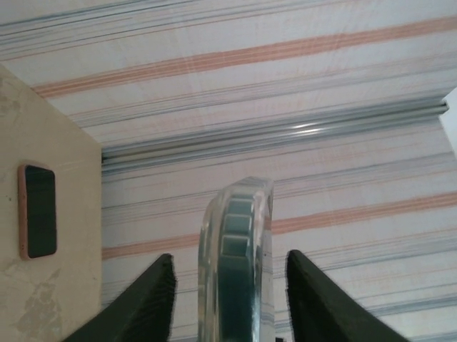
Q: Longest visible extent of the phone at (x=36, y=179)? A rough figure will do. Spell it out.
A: six inches
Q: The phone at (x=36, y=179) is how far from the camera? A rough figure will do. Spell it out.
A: eighteen inches
